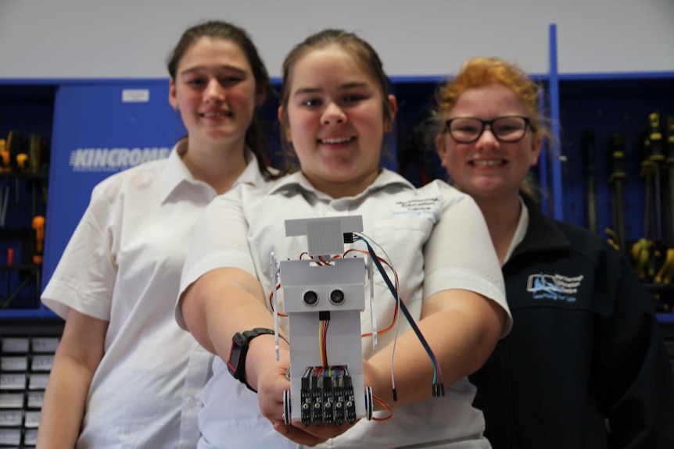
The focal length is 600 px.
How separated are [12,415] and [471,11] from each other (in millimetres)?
3048

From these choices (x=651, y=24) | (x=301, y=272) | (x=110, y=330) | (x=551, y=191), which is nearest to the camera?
(x=301, y=272)

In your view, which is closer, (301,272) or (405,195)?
(301,272)

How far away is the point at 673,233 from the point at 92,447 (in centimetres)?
234

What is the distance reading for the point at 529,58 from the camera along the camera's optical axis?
340cm

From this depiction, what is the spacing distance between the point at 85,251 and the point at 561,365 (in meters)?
1.25

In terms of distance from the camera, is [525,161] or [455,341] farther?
[525,161]

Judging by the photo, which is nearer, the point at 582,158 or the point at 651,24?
the point at 582,158

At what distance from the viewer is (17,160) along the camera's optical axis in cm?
253

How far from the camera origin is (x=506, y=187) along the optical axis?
5.60 feet

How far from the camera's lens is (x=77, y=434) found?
1445mm

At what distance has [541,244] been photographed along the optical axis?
1.65 metres

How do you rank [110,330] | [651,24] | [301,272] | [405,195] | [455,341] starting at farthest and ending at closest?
[651,24] > [110,330] > [405,195] > [455,341] > [301,272]

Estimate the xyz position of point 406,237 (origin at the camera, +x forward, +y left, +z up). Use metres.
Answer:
(1.09, -0.13, -0.02)

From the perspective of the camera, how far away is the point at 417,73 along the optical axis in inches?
135

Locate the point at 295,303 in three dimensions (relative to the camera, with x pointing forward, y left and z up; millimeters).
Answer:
(738, 51, -97)

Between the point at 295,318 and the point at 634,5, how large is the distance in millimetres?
3494

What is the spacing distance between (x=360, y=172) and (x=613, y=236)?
1.66 meters

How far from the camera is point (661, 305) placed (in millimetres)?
2338

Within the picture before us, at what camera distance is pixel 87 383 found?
151 cm

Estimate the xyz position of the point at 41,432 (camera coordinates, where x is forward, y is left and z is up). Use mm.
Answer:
(1392, 683, -481)

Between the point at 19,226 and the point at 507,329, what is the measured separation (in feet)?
7.75

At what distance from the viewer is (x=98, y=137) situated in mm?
2451
